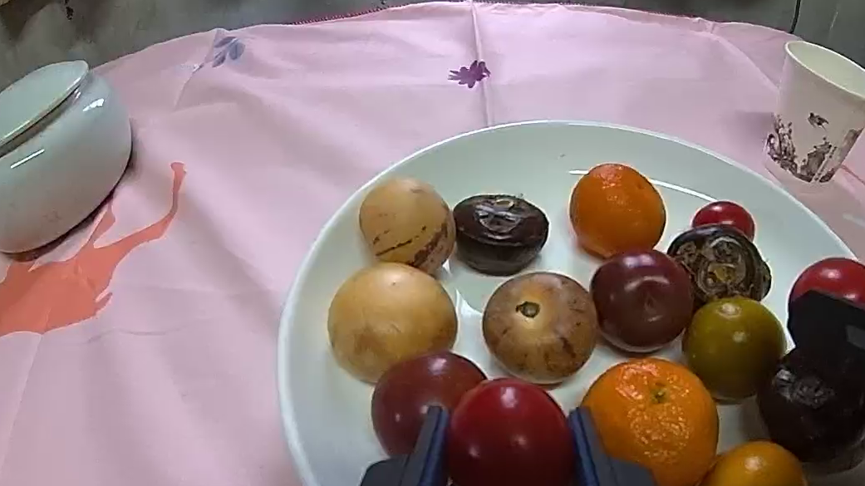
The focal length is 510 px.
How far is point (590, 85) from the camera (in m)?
0.340
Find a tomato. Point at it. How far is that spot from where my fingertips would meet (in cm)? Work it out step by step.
Where the fingertips would meet: pixel (505, 422), depth: about 13.1 cm
Tomato: pixel (508, 443), depth: about 10.0 cm
Ahead = object depth - fingertip depth = 10.0 - 13.1 = -3.1 cm
Right of the fingertips: about 0.1 cm
Down from the fingertips: about -0.4 cm
Straight-line distance = sqrt(ahead^2 + right^2 + down^2) = sqrt((-3.1)^2 + 0.1^2 + (-0.4)^2) = 3.1 cm
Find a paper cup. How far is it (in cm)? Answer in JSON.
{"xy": [827, 94], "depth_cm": 23.6}
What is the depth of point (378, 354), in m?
0.166
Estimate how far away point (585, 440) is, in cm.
10.5
